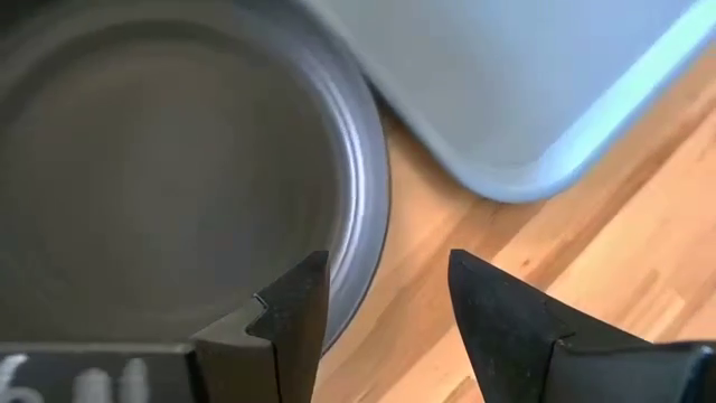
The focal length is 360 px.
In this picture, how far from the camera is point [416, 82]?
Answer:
9.2 inches.
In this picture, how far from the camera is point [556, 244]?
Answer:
10.0 inches.
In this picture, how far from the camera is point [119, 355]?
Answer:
1.4 inches.
